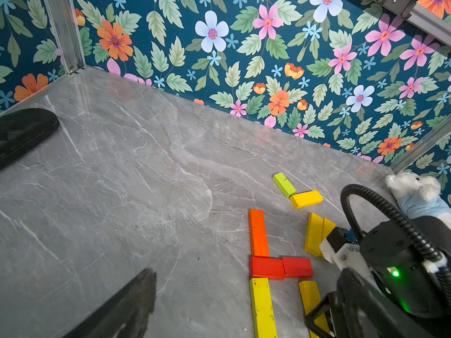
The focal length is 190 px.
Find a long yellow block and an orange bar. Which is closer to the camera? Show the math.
Long yellow block: at (259, 285), depth ≈ 29.9 cm
Orange bar: at (257, 228), depth ≈ 36.4 cm
Compare the depths: 29.9 < 36.4
Closer: long yellow block
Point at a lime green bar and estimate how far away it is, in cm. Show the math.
Pixel: (287, 189)
Edges: (276, 174), (292, 195)
Size in the image = √((292 - 276)² + (195 - 174)²) = 26 px
Actual size ≈ 6.3 cm
Distance from the camera = focal length × actual size / size in the image = 190 × 6.3 / 26 = 46.0 cm
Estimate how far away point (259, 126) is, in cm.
63.5
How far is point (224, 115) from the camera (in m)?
0.60
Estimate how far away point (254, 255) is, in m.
0.33
